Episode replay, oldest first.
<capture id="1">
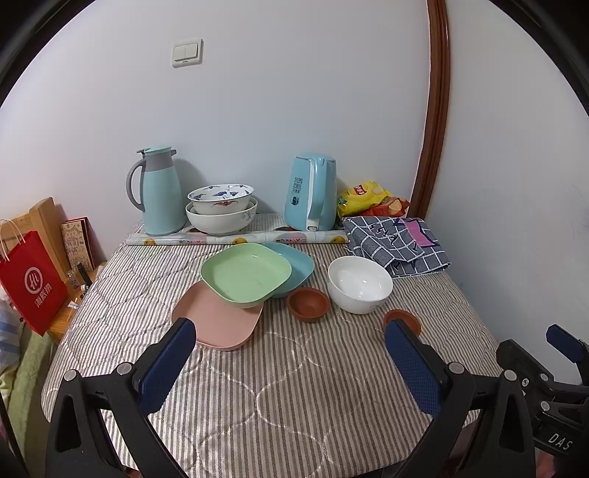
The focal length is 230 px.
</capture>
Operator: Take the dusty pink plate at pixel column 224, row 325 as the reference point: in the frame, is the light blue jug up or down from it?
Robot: up
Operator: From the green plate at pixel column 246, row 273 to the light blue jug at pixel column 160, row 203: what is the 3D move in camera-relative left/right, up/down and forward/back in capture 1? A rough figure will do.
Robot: 26cm left, then 17cm up, then 10cm forward
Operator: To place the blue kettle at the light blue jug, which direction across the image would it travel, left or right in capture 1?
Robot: left
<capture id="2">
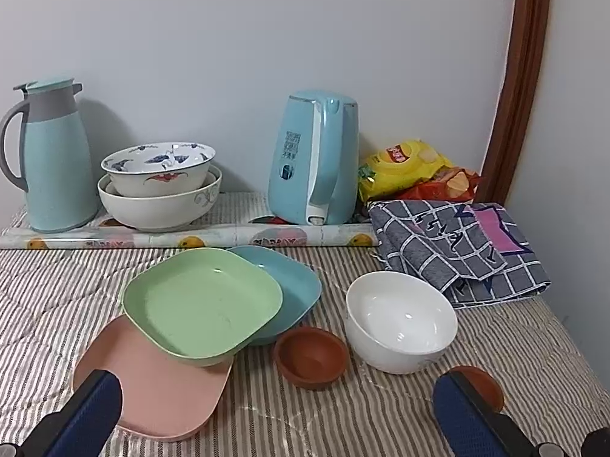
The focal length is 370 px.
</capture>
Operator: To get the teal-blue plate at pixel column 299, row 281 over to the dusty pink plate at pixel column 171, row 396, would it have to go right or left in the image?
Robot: left
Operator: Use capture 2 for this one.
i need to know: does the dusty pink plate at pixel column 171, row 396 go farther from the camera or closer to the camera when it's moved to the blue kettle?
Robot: farther
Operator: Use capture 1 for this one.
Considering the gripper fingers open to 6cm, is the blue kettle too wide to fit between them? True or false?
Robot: true
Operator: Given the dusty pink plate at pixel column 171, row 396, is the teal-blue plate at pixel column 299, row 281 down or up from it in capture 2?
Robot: up
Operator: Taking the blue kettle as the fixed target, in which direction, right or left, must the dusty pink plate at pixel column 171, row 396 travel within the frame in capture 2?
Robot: right
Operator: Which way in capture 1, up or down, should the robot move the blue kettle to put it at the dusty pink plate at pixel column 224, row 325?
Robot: down
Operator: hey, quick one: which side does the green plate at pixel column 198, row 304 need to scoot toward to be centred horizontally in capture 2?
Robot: right
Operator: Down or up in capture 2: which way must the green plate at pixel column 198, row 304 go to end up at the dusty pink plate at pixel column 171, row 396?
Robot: down
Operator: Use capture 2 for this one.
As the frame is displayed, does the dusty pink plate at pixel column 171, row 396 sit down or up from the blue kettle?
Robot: down
